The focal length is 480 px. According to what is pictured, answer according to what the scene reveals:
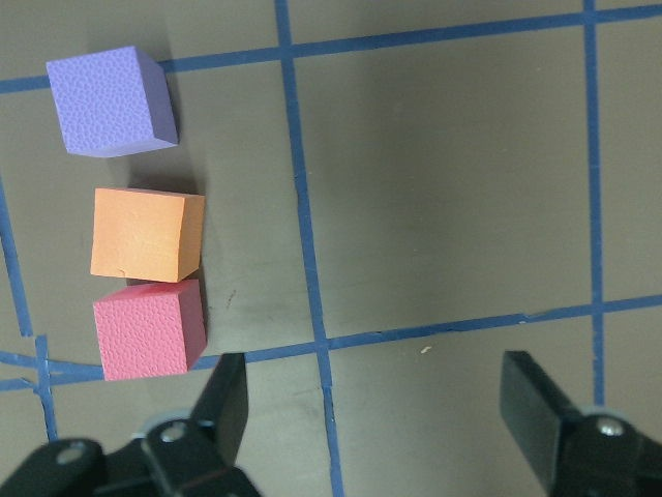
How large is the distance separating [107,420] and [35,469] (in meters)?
0.365

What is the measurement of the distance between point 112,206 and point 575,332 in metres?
0.385

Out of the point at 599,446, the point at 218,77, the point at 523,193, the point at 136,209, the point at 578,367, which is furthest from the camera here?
the point at 578,367

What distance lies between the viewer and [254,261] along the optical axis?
39.7cm

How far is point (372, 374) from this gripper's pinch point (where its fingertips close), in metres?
0.266

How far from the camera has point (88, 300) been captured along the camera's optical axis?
0.395 m

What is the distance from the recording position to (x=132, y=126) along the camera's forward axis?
315mm

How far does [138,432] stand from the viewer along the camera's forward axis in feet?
1.355

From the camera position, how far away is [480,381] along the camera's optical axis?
42.1 cm

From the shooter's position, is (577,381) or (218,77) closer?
(218,77)

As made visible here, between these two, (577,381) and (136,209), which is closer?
(136,209)

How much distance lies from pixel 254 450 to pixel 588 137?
0.385 m

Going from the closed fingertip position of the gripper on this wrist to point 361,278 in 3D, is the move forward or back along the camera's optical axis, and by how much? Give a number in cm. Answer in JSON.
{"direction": "forward", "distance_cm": 24.3}

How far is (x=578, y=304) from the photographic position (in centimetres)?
41.5

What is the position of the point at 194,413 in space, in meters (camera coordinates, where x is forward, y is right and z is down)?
(0.112, -0.033, 0.039)

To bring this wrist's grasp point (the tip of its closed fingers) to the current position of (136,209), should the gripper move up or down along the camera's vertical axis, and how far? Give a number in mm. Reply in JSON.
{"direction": "up", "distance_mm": 64}

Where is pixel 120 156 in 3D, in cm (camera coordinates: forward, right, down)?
(38.0, -17.2, -7.1)

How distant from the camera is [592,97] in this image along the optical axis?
0.389 meters

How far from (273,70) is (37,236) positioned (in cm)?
22.9

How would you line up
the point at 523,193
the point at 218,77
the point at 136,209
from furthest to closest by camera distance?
the point at 523,193, the point at 218,77, the point at 136,209

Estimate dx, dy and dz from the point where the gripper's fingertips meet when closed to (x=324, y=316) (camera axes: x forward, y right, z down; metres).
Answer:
(0.247, -0.024, 0.020)

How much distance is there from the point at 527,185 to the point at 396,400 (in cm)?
21.2

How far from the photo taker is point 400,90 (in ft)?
1.249

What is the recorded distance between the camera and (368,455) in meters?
0.427

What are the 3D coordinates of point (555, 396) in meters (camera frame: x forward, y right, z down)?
(0.116, 0.052, 0.036)

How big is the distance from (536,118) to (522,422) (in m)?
0.320

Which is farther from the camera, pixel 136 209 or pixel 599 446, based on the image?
pixel 136 209
